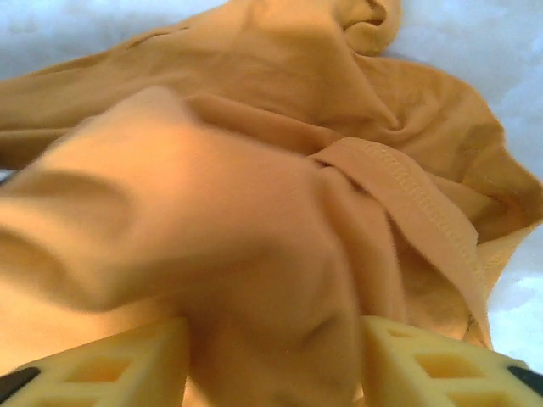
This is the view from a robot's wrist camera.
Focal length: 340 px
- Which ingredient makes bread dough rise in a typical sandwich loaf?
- Yeast
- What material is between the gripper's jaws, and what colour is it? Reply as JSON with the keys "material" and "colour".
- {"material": "fabric", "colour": "orange"}
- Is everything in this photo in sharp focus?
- No, parts of the photo, especially those closest to the camera, are blurry.
- What distance is the t-shirt near column 254, row 254 from the robot's fingertips, in mm? Answer in a sentence.
- I'd put it at 26 millimeters.
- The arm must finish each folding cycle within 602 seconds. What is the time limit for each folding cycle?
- The time limit is 602 seconds per folding cycle.
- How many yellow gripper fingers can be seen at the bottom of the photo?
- There are two yellow gripper fingers.
